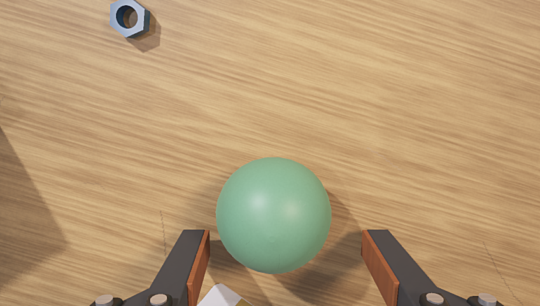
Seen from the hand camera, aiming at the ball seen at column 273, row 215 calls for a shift up.
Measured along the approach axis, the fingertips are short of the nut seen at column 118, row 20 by 0.3 inches.
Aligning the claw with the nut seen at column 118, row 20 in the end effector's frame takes 2.5 inches left and 3.5 inches up.
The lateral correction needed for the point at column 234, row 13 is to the left.
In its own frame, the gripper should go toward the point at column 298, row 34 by 0.2 inches right and 3.3 inches up.
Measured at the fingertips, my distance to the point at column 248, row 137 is 1.8 inches.
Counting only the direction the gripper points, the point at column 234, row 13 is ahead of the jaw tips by 0.4 inches.
